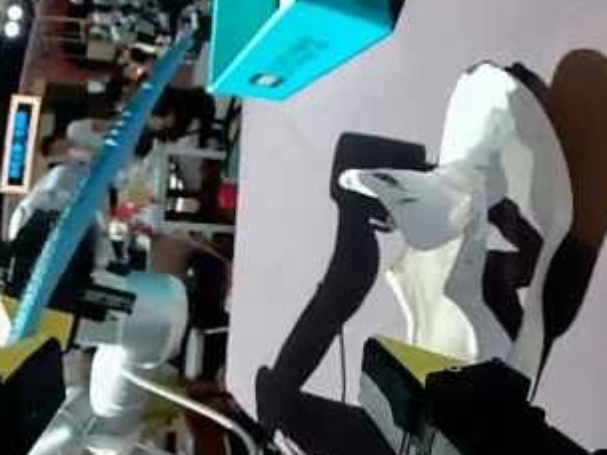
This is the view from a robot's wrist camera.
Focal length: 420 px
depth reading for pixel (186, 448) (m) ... 2.5
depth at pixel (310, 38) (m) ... 0.5
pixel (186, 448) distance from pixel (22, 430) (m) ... 2.9
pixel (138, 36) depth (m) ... 4.2
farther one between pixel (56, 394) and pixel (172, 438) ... pixel (172, 438)
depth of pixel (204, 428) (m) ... 2.5
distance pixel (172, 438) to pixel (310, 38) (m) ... 3.5
